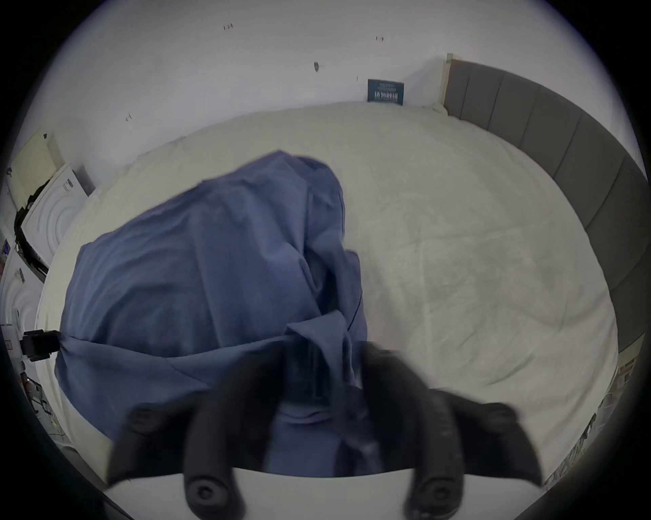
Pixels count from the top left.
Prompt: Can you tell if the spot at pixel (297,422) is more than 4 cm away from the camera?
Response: Yes

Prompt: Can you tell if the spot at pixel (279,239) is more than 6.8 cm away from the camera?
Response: Yes

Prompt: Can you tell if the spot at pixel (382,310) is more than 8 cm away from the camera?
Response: Yes

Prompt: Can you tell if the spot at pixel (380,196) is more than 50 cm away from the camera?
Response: No

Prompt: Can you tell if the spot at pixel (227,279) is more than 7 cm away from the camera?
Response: Yes

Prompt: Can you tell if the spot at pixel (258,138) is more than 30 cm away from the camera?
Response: Yes

